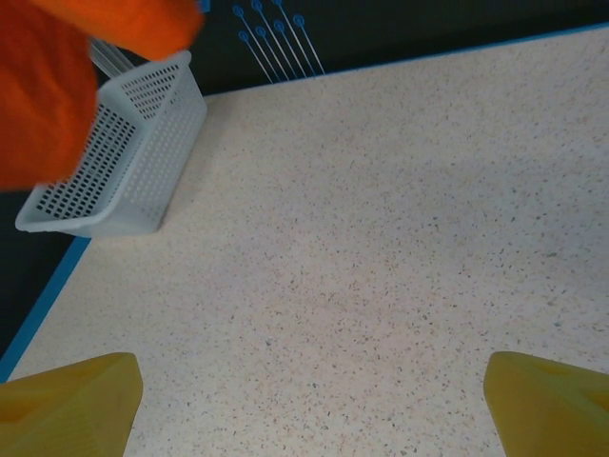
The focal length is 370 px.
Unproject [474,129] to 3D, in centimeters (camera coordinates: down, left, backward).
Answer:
(-11.7, -19.0, -41.8)

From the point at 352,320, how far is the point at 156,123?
1.351 ft

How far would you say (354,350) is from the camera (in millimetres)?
355

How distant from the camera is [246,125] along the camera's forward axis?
24.74 inches

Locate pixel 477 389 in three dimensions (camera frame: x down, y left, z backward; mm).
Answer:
(126, -137, -295)

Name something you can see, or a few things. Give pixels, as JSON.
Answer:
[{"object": "white basket", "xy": [124, 162]}]

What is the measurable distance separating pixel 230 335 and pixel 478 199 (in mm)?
307

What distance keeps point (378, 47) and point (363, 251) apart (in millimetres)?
330

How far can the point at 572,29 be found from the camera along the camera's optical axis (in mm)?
437

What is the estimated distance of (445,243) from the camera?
0.367 meters

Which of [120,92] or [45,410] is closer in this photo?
[45,410]

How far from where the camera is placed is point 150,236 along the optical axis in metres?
0.599

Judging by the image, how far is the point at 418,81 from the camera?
0.494 metres

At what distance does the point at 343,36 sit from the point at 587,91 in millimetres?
325

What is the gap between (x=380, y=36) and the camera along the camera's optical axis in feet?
1.741

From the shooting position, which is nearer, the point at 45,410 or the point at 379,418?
the point at 45,410

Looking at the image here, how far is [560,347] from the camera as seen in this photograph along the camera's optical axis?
28.4 centimetres

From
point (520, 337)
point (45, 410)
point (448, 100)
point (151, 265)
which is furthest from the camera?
point (151, 265)
